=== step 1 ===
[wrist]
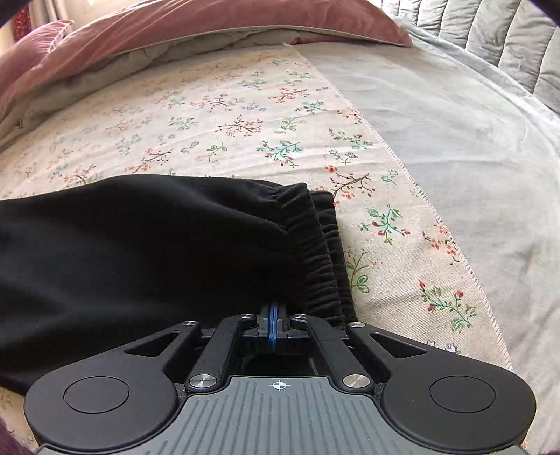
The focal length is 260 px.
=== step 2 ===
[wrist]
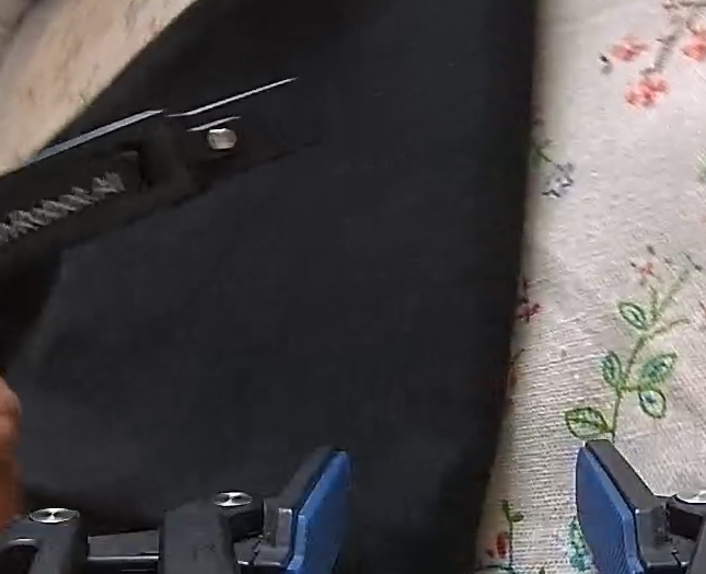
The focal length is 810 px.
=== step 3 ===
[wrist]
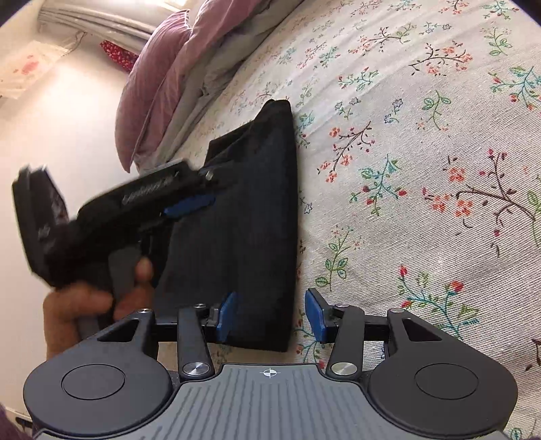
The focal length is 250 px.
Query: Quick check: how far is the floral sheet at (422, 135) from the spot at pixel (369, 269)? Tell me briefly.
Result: roughly 8.9 cm
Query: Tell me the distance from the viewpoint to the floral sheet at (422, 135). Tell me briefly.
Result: 12.6 cm, roughly.
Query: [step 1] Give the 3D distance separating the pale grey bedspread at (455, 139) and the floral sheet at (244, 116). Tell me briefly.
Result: Around 27.7 cm, point to point.
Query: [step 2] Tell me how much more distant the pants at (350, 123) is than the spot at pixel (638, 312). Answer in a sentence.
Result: Depth difference is 5.9 cm.
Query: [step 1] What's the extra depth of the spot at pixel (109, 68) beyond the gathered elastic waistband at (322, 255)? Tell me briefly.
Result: 29.2 cm behind.
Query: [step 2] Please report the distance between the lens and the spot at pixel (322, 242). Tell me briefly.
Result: About 20.7 cm from the camera.
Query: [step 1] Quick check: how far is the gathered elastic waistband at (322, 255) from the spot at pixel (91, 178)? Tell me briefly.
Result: Around 29.1 cm.
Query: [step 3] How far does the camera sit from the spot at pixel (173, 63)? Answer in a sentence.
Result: It's roughly 55.6 cm from the lens.
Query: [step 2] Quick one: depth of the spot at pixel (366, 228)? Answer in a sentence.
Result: It's about 20.6 cm away.
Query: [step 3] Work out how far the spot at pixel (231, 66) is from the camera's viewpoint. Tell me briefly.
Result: 53.0 cm.
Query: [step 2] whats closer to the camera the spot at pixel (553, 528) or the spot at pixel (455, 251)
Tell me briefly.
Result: The spot at pixel (553, 528), I think.
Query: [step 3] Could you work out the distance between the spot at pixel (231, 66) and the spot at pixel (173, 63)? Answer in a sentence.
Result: That's roughly 18.9 cm.
